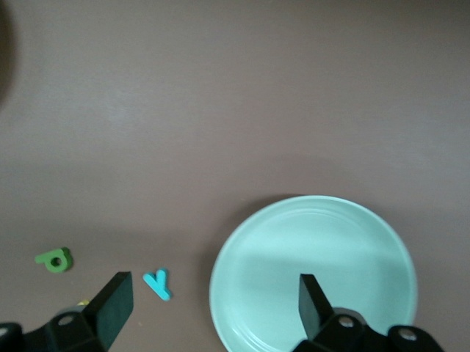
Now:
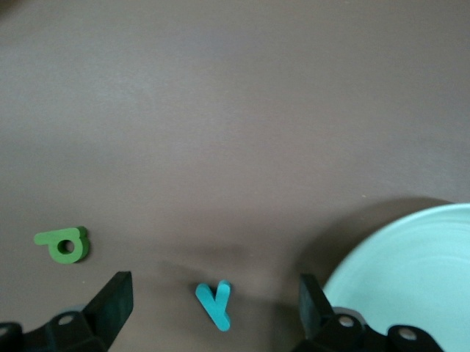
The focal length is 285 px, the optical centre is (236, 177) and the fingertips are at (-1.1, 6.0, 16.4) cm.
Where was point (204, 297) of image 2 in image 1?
[149, 280]
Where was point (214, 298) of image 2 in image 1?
[156, 279]
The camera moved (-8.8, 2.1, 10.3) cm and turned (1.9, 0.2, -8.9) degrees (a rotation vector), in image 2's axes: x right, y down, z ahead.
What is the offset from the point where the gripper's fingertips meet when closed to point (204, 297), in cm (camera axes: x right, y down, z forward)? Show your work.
Same point in image 1: (149, 280)
Lens distortion: small
Corrected for the turn = (149, 280) rotated by (-1.9, -0.2, 8.9) degrees = (131, 276)
Disparity in x = 131 − 204 = -73 px
Pixels from centre = 131 − 236 = -105 px
Depth = (focal length × move right − pixels from centre × move ahead) ÷ disparity = (285 × (-8.8) − (-105) × 10.3) ÷ (-73) = (-2508 − (-1081.5)) ÷ (-73) = -1426.5 ÷ (-73) = 19.5 cm
Right of the camera = (x − centre x) × depth ÷ focal length = (204 − 236) × 19.5 ÷ 285 = -2.2 cm
Down from the camera = (y − centre y) × depth ÷ focal length = (297 − 177) × 19.5 ÷ 285 = 8.2 cm
Offset = (right, down, depth) − fingertips = (-2.2, 8.2, 19.5) − (-1.1, 6.0, 16.4) = (-1.1, 2.2, 3.1) cm
Between the fingers? no
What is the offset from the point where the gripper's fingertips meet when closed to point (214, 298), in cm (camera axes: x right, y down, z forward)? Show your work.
Same point in image 1: (156, 279)
Lens distortion: small
Corrected for the turn = (156, 279) rotated by (-1.9, -0.2, 8.9) degrees = (138, 276)
Disparity in x = 138 − 214 = -76 px
Pixels from centre = 138 − 236 = -98 px
Depth = (focal length × move right − pixels from centre × move ahead) ÷ disparity = (285 × (-8.8) − (-98) × 10.3) ÷ (-76) = (-2508 − (-1009.4)) ÷ (-76) = -1498.6 ÷ (-76) = 19.7 cm
Right of the camera = (x − centre x) × depth ÷ focal length = (214 − 236) × 19.7 ÷ 285 = -1.5 cm
Down from the camera = (y − centre y) × depth ÷ focal length = (298 − 177) × 19.7 ÷ 285 = 8.4 cm
Offset = (right, down, depth) − fingertips = (-1.5, 8.4, 19.7) − (-1.1, 6.0, 16.4) = (-0.4, 2.4, 3.3) cm
Between the fingers? no
